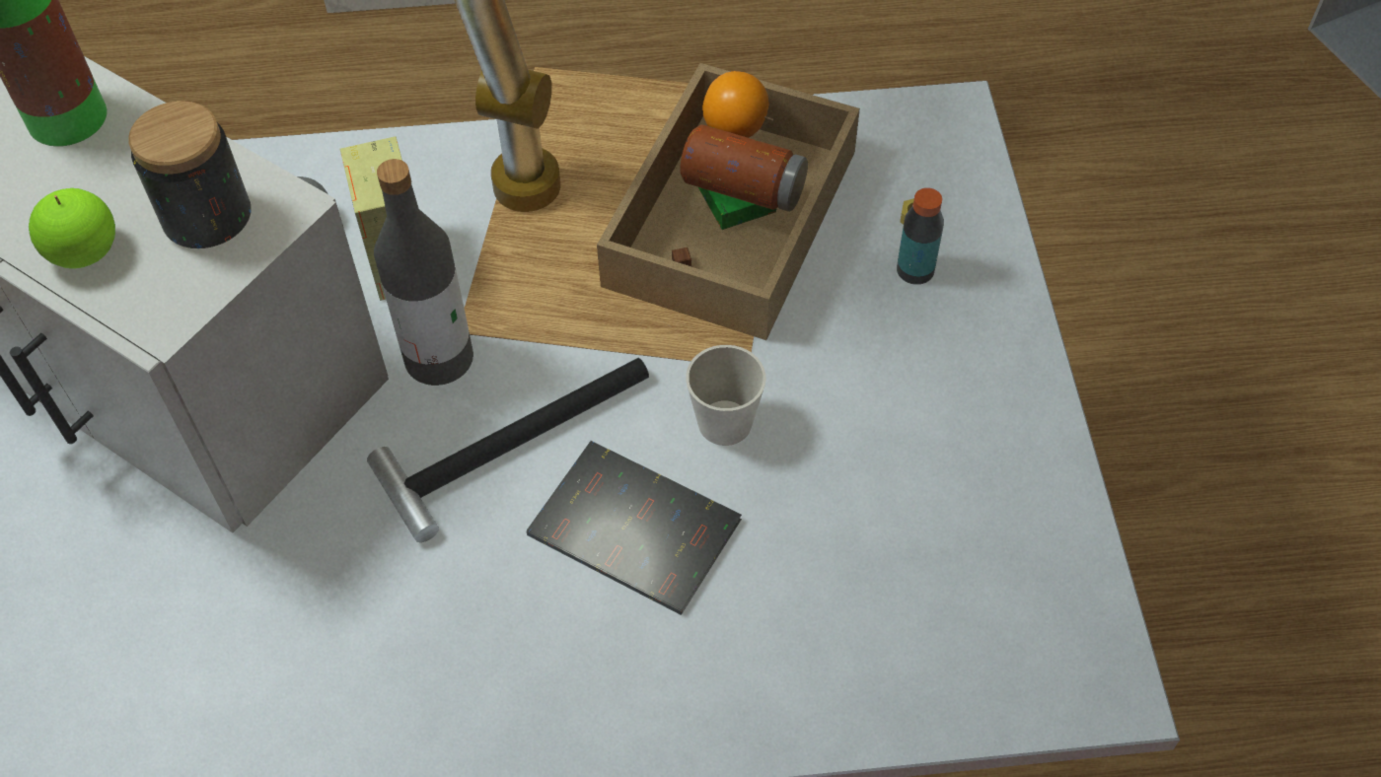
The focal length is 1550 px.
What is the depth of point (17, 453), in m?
1.63
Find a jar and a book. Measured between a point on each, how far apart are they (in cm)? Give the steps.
Jar: at (189, 175), depth ≈ 132.6 cm
Book: at (634, 527), depth ≈ 155.9 cm
Offset in the image plane ≈ 49.4 cm
Depth offset = 155.9 - 132.6 = 23.3 cm
Straight-line distance = √(offset in the image plane² + depth offset²) = √(49.4² + 23.3²) = 54.6 cm
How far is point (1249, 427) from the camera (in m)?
2.52
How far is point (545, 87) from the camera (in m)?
1.69
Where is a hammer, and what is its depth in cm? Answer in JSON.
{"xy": [489, 448], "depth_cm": 159.8}
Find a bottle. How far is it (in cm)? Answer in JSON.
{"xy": [920, 238], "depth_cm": 167.6}
